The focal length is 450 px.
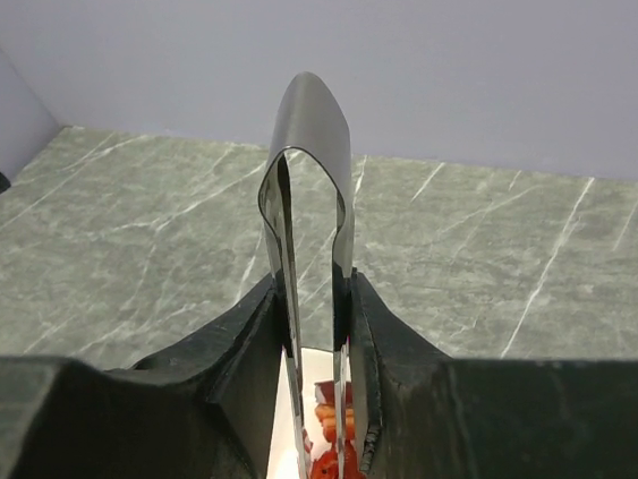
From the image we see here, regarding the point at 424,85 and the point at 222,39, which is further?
the point at 222,39

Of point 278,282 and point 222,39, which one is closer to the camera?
point 278,282

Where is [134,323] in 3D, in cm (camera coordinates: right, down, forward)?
(-19.0, 8.6, 46.3)

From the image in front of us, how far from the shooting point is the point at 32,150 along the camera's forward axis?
73.9cm

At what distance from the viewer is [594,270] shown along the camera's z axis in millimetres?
377

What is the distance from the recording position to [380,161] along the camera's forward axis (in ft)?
1.707

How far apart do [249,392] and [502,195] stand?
419mm

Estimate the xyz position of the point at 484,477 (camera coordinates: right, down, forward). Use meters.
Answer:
(0.011, 0.016, 0.029)

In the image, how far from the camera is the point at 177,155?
24.46 inches

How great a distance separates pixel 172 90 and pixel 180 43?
8.0 cm

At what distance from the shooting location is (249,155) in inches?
22.96

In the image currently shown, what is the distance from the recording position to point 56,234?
580mm

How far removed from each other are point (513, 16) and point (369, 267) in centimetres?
25.2

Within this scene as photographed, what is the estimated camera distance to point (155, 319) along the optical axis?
0.459 m

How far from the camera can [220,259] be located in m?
0.486

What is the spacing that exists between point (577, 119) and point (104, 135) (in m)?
0.653

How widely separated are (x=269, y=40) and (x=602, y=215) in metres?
0.377

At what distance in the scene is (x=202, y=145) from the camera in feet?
2.043

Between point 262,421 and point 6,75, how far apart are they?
2.637 feet

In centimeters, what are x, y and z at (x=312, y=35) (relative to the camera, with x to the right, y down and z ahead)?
(-0.7, -20.7, 44.6)

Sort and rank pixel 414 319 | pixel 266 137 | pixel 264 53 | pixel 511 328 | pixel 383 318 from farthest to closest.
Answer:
pixel 266 137 → pixel 264 53 → pixel 414 319 → pixel 511 328 → pixel 383 318

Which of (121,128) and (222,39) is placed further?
(121,128)

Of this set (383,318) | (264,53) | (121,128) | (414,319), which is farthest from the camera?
(121,128)
